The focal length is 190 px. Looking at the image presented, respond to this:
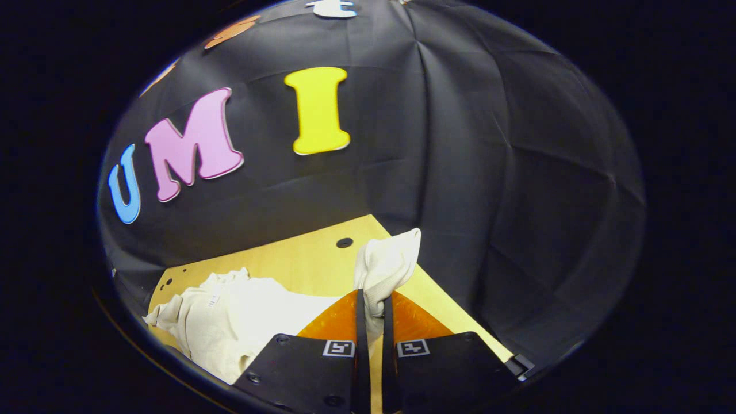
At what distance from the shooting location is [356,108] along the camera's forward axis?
0.496 meters

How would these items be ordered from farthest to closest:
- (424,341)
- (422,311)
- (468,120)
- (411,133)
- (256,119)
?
(411,133)
(468,120)
(256,119)
(422,311)
(424,341)

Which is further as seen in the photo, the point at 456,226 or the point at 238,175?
the point at 456,226

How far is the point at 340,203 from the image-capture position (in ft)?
2.094

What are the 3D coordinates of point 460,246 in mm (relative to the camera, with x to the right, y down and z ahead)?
(353, 152, 637)

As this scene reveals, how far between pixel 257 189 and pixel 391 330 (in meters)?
0.563

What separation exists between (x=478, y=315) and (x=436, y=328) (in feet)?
2.610

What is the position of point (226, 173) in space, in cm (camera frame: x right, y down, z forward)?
(-42.4, -12.9, 41.3)

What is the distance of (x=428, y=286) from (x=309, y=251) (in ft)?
1.173

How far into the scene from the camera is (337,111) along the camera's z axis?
1.562 feet

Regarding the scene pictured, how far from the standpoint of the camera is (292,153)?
19.13 inches

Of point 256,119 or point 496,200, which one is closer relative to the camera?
point 256,119

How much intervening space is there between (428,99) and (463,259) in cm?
71.1

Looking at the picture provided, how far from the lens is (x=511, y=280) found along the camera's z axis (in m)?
0.454

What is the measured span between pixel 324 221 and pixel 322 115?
405 mm

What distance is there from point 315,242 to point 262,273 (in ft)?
0.688

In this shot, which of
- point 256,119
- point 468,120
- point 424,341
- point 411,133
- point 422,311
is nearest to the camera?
point 424,341

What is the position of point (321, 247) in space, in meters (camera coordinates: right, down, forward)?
(-0.146, 0.124, 0.538)

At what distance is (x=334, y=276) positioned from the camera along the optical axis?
1.357 feet

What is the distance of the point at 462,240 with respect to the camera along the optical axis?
0.627 m

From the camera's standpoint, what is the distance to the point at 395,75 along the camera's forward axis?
47.1 cm

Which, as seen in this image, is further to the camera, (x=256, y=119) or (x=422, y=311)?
(x=256, y=119)

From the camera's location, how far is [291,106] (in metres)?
0.411
